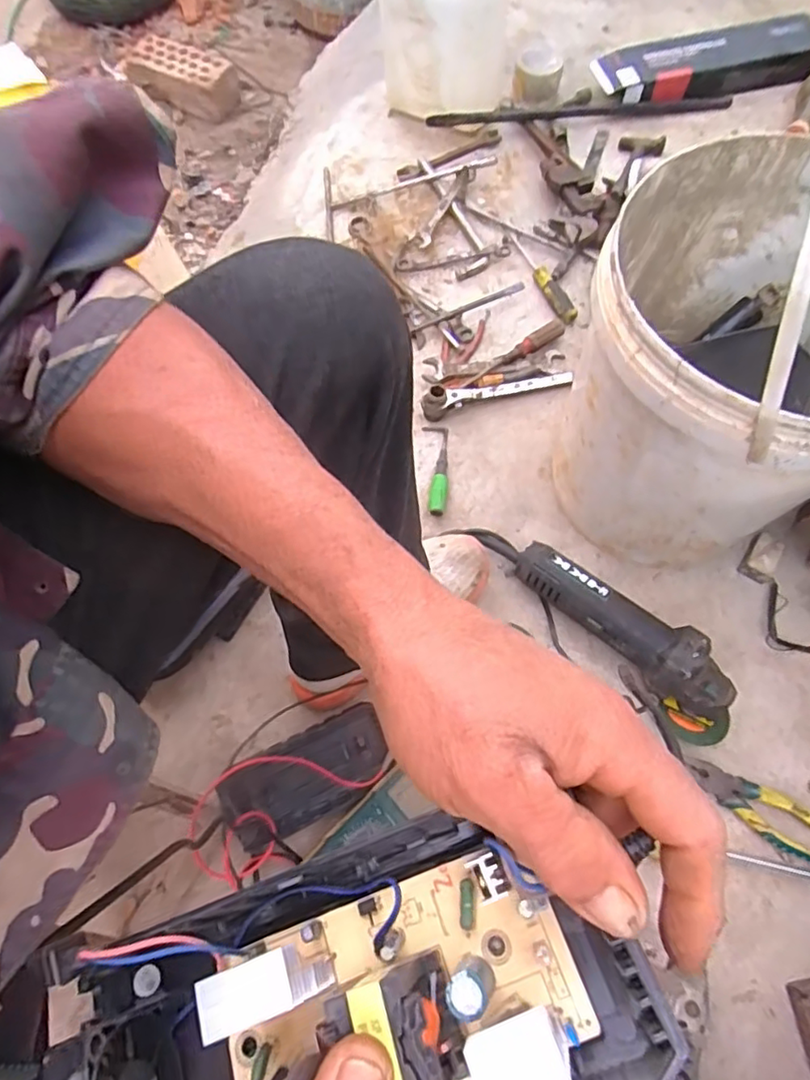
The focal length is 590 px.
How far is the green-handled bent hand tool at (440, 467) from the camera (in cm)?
80.3
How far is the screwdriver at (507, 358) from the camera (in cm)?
85.3
